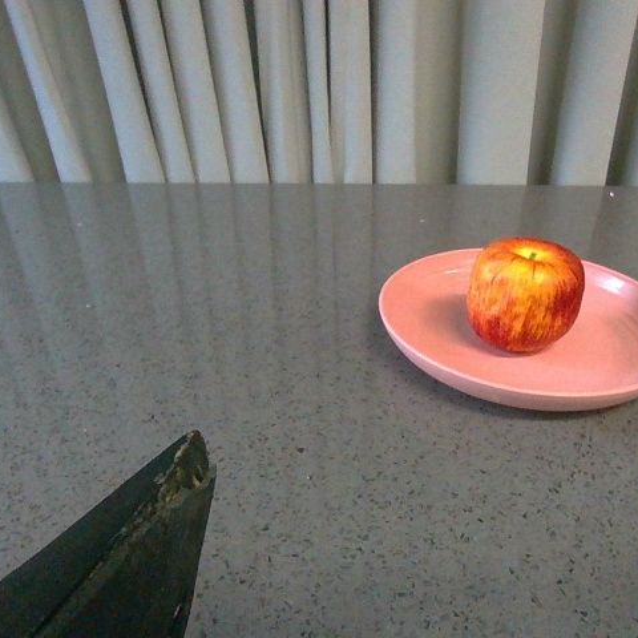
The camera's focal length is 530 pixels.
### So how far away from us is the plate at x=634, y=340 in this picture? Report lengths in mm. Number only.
348

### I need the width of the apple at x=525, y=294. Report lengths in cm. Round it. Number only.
7

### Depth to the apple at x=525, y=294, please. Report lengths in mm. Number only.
303

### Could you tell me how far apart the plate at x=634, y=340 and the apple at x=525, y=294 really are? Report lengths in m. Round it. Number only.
0.10

